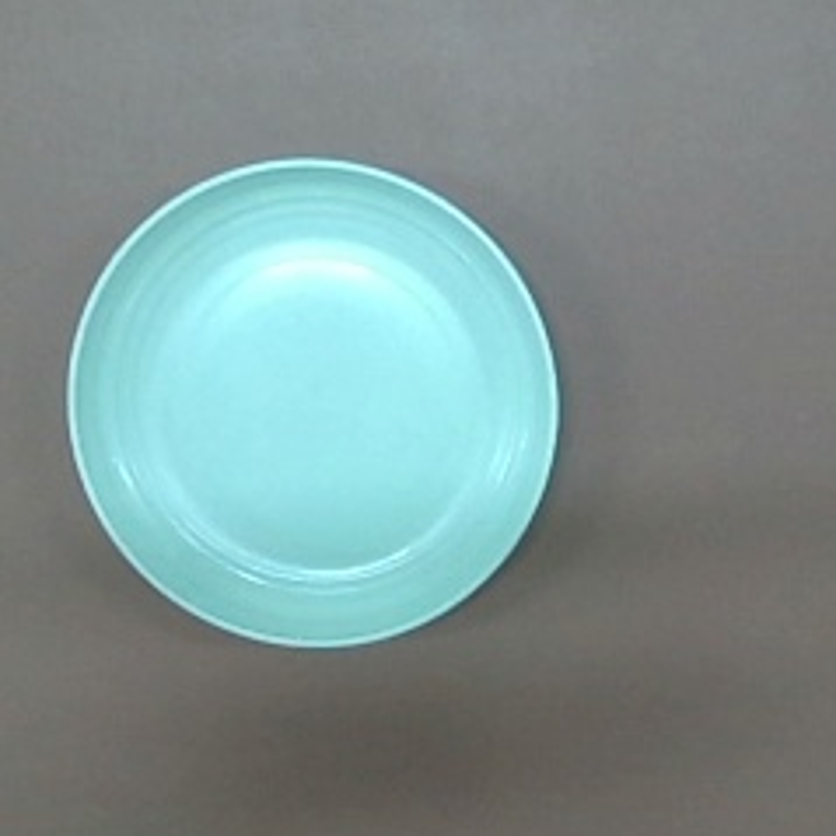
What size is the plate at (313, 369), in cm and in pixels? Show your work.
Actual size ≈ 19.7 cm
Edges: (272, 161), (352, 641)
Size in the image = √((352 − 272)² + (641 − 161)²) = 487 px
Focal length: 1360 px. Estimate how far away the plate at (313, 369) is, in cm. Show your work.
Distance = focal length × actual size ÷ size in the image = 1360 × 19.7 ÷ 487 = 55.0 cm
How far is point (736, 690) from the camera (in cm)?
59.5
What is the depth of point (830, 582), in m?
0.585
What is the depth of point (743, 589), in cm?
58.6
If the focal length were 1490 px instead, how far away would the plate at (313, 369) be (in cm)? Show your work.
Distance = focal length × actual size ÷ size in the image = 1490 × 19.7 ÷ 487 = 60.3 cm
